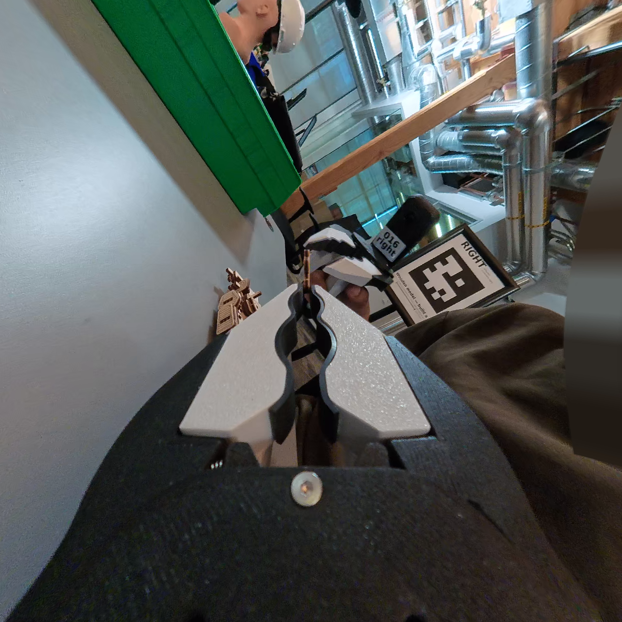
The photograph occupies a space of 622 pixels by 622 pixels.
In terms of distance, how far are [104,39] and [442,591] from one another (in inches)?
16.78

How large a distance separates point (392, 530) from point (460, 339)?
1.183 ft

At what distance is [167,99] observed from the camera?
0.309 m

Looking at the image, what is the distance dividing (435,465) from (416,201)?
305 millimetres

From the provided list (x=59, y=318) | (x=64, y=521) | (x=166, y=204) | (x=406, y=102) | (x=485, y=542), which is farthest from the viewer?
(x=406, y=102)

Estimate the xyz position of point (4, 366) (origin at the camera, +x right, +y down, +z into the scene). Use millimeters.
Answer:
(-95, 17, 81)

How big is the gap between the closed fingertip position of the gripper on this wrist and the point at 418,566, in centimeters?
12.5

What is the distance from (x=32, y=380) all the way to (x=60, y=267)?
1.98 inches

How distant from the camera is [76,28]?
21.1cm

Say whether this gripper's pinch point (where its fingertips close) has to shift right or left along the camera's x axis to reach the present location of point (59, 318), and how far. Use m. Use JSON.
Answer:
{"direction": "left", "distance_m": 0.098}

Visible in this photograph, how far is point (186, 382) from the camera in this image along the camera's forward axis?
77mm

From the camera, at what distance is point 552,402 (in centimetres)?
24.7

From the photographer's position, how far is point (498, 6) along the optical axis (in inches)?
73.98

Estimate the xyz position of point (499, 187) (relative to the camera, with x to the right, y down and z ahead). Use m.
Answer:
(2.151, -1.411, 2.980)

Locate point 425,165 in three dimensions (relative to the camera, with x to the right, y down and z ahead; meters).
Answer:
(1.634, -2.083, 3.724)

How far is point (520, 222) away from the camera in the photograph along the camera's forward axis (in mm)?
2554

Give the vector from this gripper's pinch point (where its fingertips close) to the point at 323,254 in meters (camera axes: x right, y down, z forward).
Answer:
(0.014, -0.046, 0.128)

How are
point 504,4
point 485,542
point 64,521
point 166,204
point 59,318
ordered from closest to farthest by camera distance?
point 485,542 → point 64,521 → point 59,318 → point 166,204 → point 504,4

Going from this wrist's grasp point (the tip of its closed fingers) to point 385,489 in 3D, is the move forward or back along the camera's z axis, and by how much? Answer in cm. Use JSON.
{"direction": "back", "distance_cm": 10.2}

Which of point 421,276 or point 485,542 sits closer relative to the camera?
point 485,542

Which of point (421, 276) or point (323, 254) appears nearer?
point (323, 254)

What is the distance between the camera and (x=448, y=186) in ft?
13.163

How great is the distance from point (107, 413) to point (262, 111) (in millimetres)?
355

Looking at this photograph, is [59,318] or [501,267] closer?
[59,318]

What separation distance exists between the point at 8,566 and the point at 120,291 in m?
0.102

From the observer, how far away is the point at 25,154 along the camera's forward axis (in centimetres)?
12.0

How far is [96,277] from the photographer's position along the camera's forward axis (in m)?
0.124
